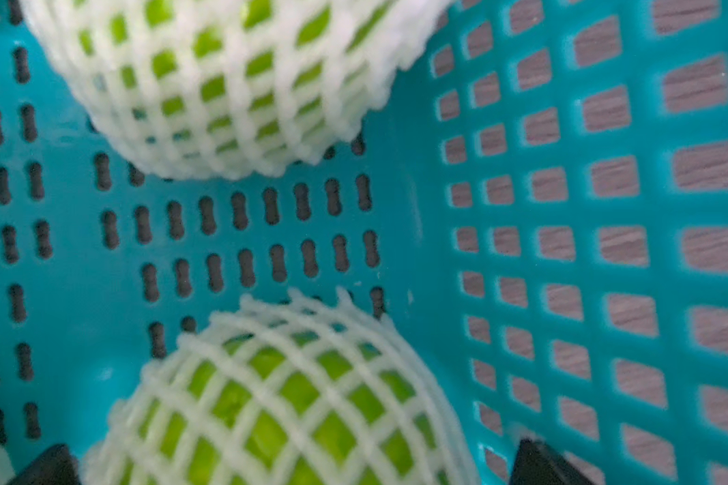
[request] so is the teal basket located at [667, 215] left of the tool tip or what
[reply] no
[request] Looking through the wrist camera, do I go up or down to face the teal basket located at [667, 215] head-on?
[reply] Up, toward the teal basket located at [667, 215].
